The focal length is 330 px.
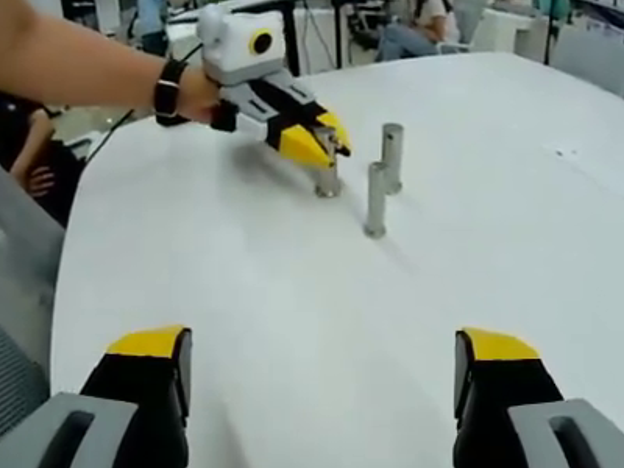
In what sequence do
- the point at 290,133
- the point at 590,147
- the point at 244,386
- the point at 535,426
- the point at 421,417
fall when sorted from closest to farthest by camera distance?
the point at 535,426 < the point at 421,417 < the point at 244,386 < the point at 290,133 < the point at 590,147

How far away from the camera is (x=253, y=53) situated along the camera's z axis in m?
0.274

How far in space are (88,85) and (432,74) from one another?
643 mm

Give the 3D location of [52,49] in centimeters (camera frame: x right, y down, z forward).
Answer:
(-27.9, -18.3, 22.6)

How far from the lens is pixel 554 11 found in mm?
2355

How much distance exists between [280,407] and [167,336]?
0.076m

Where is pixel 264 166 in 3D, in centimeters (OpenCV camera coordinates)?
(-5.4, -7.6, 36.3)

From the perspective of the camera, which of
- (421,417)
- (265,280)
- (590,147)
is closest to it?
(421,417)

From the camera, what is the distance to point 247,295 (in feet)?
0.756

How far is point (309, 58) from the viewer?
74.60 inches

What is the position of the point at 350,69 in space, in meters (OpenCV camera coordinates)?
(0.085, -0.356, 0.652)

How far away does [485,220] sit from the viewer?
0.268 m

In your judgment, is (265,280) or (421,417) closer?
(421,417)

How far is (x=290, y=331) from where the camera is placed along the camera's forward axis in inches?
8.14

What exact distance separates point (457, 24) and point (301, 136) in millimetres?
2516

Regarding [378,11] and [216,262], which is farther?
[378,11]

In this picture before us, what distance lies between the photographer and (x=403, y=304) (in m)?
0.215

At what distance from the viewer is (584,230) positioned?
0.787 ft

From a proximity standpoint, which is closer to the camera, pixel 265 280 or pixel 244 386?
pixel 244 386

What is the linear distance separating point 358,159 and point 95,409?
33.7 cm

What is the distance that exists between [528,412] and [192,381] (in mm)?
177

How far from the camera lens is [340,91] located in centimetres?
54.4

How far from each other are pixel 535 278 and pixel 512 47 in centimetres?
383.6
